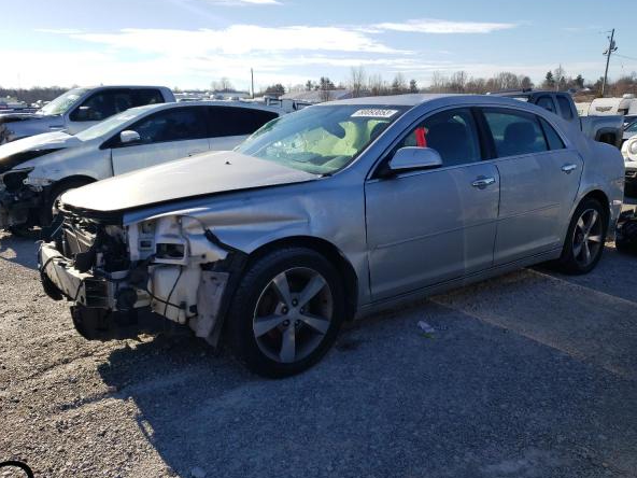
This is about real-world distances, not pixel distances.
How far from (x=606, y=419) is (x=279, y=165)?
2.64m

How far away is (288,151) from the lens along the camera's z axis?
4237 mm

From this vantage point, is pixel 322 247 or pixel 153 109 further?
pixel 153 109

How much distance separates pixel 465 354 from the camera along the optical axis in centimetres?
379

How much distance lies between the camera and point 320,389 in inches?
131

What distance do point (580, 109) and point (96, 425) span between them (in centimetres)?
3754

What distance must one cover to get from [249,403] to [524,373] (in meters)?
1.81

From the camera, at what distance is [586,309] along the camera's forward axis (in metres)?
4.61

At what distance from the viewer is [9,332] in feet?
13.7

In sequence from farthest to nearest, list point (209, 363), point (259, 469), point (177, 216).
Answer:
point (209, 363) → point (177, 216) → point (259, 469)

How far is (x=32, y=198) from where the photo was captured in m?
6.78

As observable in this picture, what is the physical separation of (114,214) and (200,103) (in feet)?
17.9

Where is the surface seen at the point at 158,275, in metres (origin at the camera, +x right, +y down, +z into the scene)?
(-0.92, 0.21, 3.10)

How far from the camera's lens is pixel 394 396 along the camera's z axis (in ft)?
10.6

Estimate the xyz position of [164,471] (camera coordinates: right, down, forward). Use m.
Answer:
(-0.75, 1.13, 2.62)

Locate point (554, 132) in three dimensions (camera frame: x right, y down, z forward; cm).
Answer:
(222, -100, 502)

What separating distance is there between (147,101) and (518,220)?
8.92 metres

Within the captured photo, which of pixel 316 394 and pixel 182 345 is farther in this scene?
pixel 182 345

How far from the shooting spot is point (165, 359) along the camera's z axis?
147 inches

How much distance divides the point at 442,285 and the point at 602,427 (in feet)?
5.09

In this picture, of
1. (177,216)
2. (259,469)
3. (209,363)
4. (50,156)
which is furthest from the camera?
(50,156)

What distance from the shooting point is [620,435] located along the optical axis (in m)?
2.85

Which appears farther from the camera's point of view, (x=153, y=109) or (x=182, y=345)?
(x=153, y=109)
